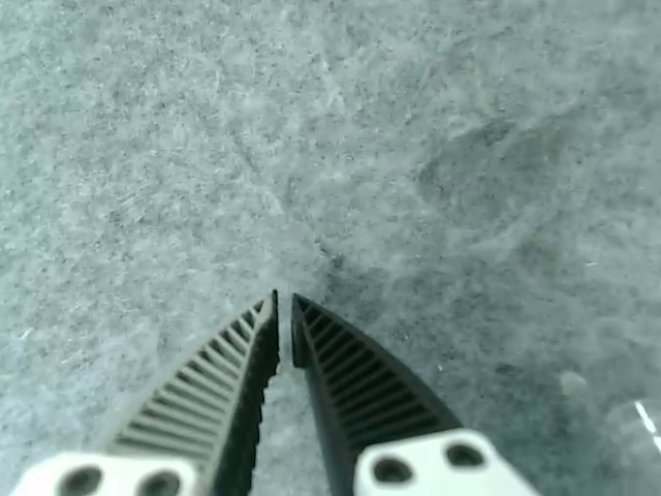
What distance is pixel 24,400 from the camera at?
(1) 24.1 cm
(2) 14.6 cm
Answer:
2
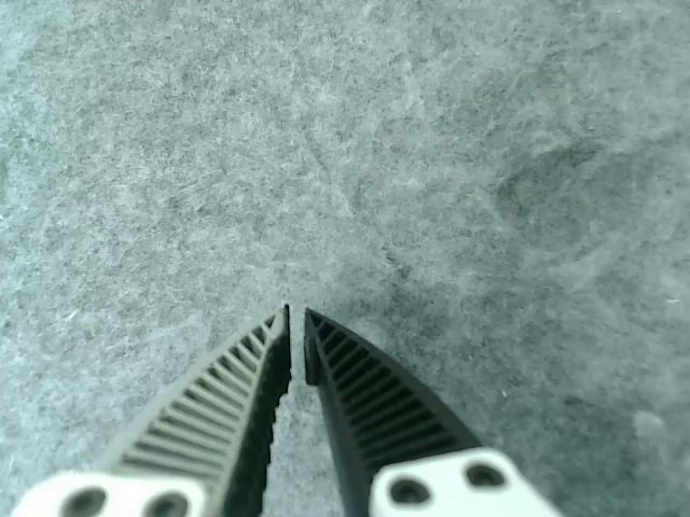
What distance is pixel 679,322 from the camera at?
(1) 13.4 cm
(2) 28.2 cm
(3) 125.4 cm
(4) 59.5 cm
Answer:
1
